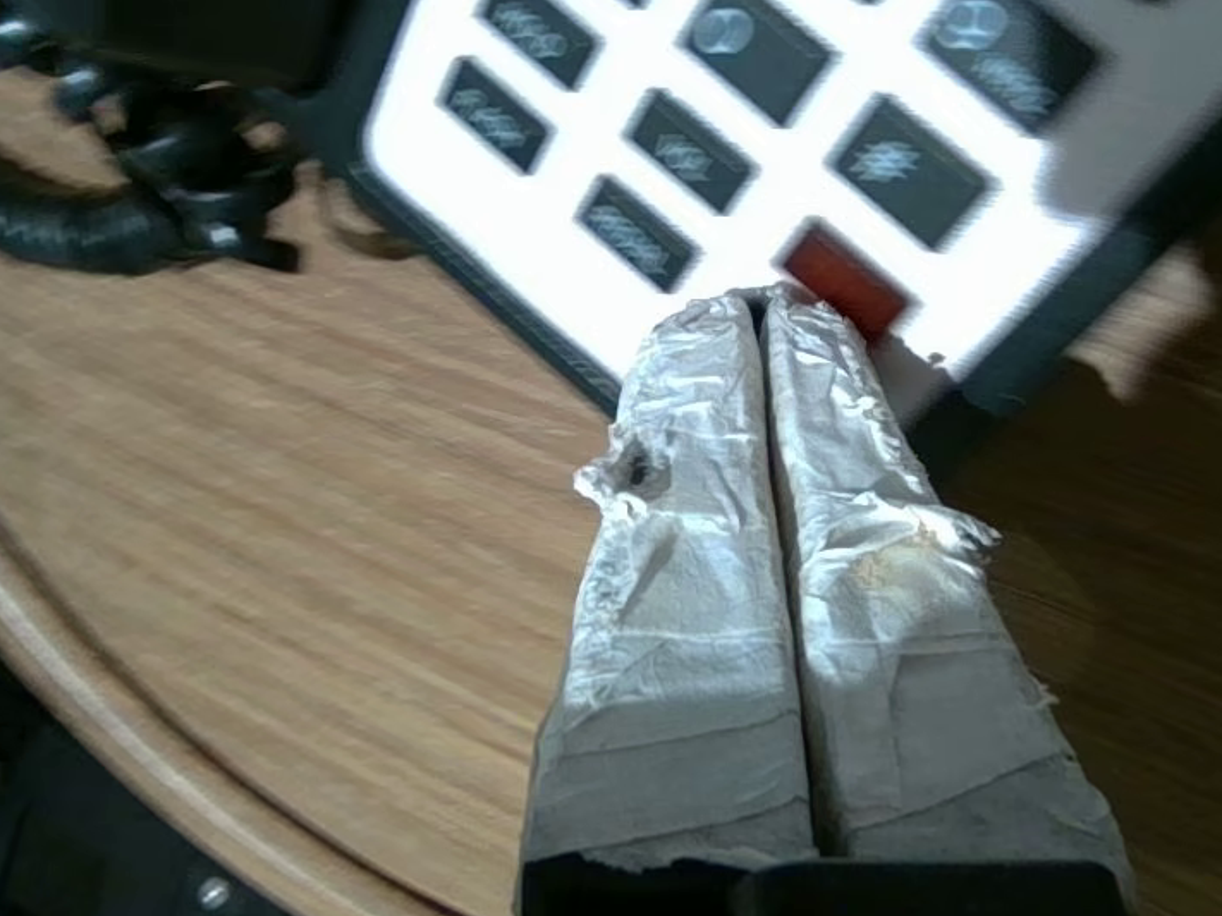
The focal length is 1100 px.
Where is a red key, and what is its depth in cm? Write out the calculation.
Position in the image: (834, 272)
Opposite edges: (796, 239), (892, 322)
Size in the image = √((892 − 796)² + (322 − 239)²) = 127 px
Actual size ≈ 1.4 cm
Depth = focal length × actual size / size in the image = 1100 × 1.4 / 127 = 12.1 cm
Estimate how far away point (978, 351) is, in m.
0.114
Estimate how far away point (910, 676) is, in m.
0.076
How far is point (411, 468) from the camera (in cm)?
19.2
